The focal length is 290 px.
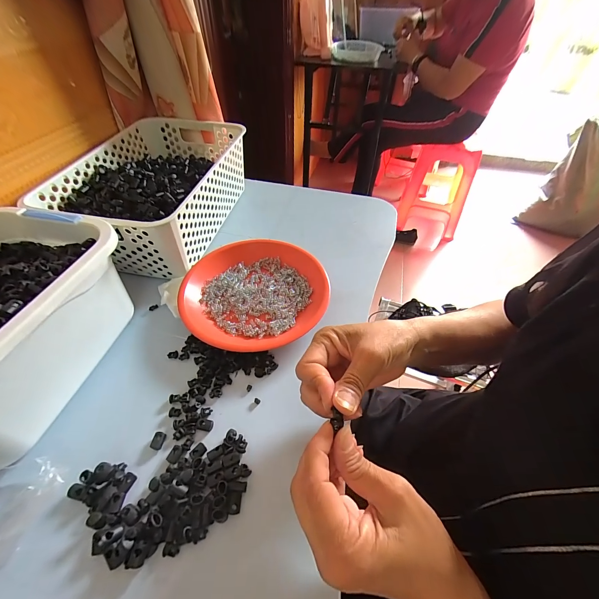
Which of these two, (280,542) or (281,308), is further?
(281,308)

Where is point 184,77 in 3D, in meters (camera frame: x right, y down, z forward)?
(-0.196, -0.381, 0.492)

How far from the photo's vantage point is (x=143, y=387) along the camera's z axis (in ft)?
1.04

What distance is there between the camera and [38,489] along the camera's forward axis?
24.3cm

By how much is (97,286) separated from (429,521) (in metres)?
0.35

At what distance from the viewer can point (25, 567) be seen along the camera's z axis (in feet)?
0.71

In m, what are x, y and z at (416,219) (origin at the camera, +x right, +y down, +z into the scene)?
(0.610, -0.416, 1.496)

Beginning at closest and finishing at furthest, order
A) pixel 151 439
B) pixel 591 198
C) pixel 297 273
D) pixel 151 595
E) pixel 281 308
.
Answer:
1. pixel 151 595
2. pixel 151 439
3. pixel 281 308
4. pixel 297 273
5. pixel 591 198

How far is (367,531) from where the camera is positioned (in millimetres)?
172

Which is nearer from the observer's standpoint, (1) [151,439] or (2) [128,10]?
(1) [151,439]

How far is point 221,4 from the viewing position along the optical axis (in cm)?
97.2

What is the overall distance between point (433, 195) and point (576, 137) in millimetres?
648

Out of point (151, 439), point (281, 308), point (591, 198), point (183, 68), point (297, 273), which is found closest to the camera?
point (151, 439)

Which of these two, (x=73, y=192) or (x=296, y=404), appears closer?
(x=296, y=404)

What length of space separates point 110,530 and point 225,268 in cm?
31.0

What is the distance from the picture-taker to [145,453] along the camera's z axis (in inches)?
10.78

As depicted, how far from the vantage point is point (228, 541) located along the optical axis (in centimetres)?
23.0

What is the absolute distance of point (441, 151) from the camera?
1270 millimetres

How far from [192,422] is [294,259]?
0.831 ft

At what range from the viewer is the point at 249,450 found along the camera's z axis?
0.28 meters

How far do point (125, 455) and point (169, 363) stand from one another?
0.10 m

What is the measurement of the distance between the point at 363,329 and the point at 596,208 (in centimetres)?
178.3

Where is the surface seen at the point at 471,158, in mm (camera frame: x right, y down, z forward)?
(747, -614, 1248)
